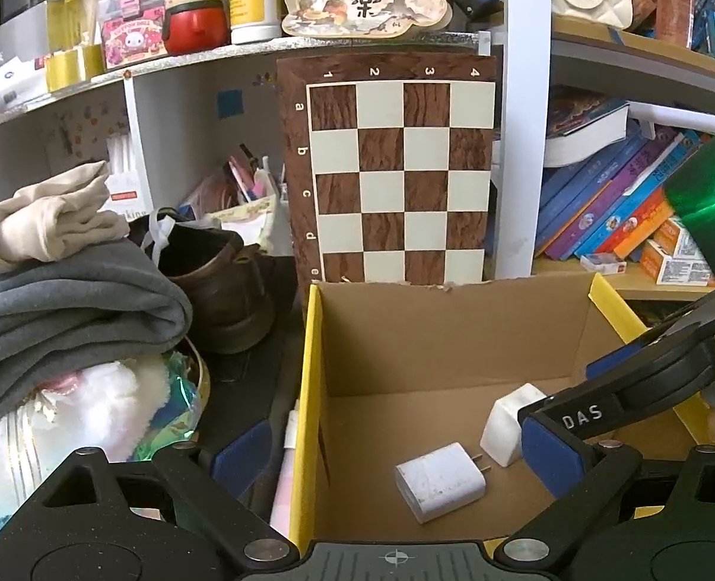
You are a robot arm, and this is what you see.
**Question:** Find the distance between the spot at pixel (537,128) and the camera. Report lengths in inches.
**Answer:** Approximately 14.2 in.

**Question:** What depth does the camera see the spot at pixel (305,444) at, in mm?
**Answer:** Approximately 209 mm.

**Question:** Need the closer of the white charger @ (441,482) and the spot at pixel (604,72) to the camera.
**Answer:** The white charger @ (441,482).

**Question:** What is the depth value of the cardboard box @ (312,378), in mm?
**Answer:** Approximately 259 mm.

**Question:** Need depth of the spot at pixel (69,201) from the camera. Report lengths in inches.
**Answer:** Approximately 9.4 in.

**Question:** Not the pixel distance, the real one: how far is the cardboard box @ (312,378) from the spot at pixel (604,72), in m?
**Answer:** Approximately 0.615 m.

